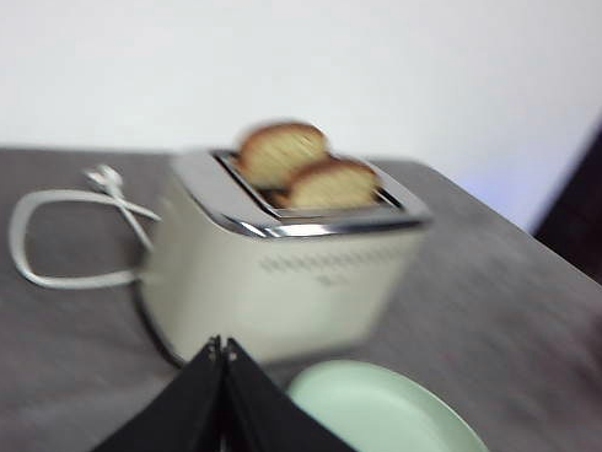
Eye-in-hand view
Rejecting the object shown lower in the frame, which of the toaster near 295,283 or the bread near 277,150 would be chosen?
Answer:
the bread
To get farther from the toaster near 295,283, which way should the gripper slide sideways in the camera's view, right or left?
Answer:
left
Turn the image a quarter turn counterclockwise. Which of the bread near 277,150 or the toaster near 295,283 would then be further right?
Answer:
the toaster
